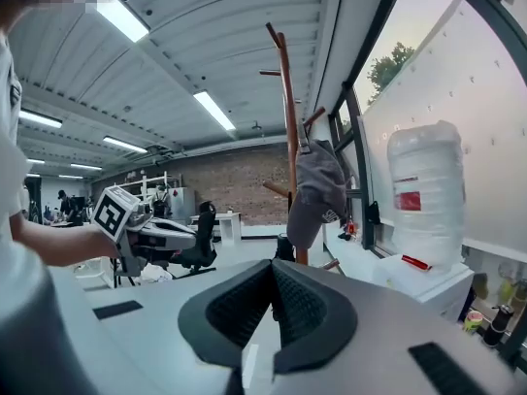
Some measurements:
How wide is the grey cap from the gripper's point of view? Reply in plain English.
Around 0.099 m, I'd say.

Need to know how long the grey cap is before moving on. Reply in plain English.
About 0.246 m.

